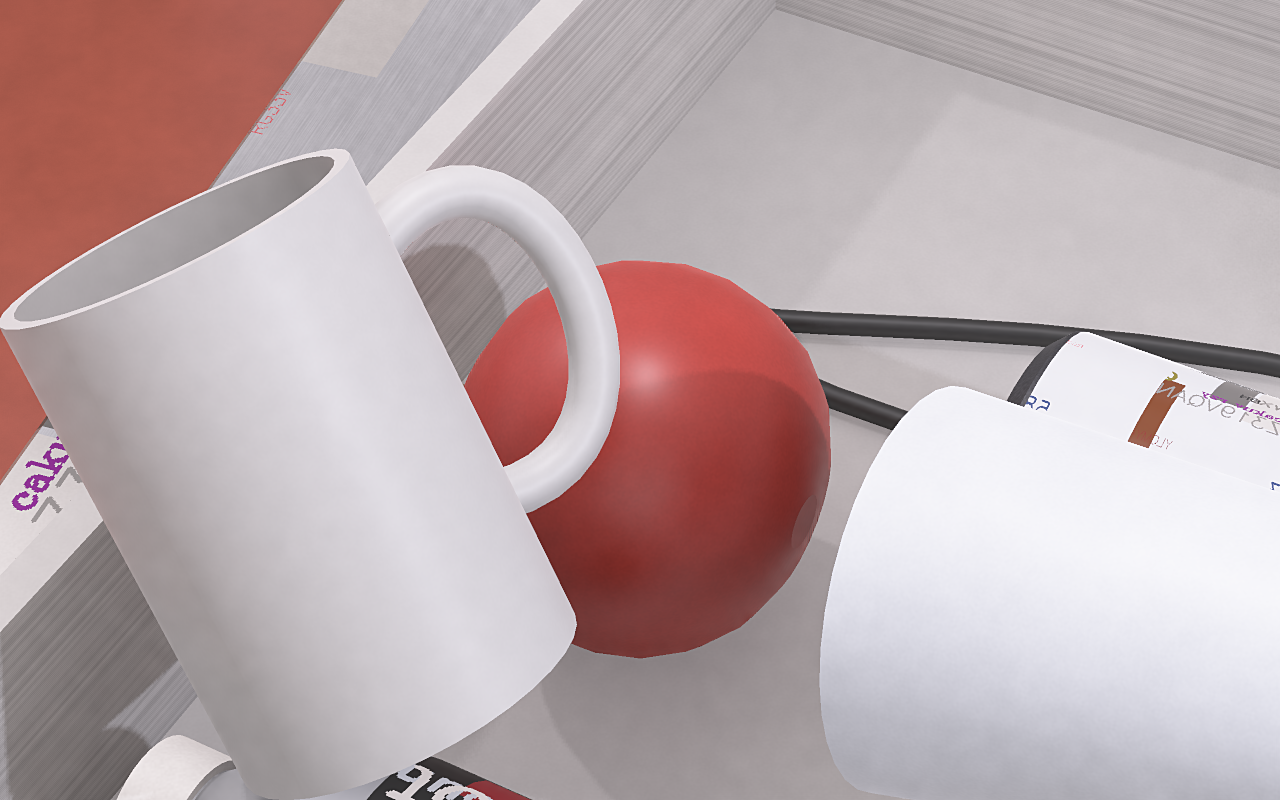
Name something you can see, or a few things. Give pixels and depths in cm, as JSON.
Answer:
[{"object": "mug", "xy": [319, 460], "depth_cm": 48.6}]

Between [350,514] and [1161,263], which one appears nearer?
[350,514]

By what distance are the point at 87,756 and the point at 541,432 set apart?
0.115 m

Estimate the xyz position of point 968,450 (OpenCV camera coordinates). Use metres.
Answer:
(0.058, 0.009, 0.503)

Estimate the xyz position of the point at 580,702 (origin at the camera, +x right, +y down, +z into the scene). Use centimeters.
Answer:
(-1.3, 6.5, 60.9)

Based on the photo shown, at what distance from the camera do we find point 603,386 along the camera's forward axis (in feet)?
1.781

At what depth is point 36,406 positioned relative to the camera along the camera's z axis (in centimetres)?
193.5

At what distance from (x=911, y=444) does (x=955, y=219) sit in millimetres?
223

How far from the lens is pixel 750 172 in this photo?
2.408 feet

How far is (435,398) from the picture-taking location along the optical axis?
1.649 feet

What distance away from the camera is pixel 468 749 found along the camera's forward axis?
60.0cm

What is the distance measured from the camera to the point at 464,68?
0.771 meters

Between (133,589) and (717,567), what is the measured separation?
118 mm

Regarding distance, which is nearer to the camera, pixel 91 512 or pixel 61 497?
pixel 91 512

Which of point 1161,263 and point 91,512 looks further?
point 1161,263

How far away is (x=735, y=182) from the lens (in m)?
0.731

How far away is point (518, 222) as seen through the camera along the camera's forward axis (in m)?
0.533

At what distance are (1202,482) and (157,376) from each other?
182 mm
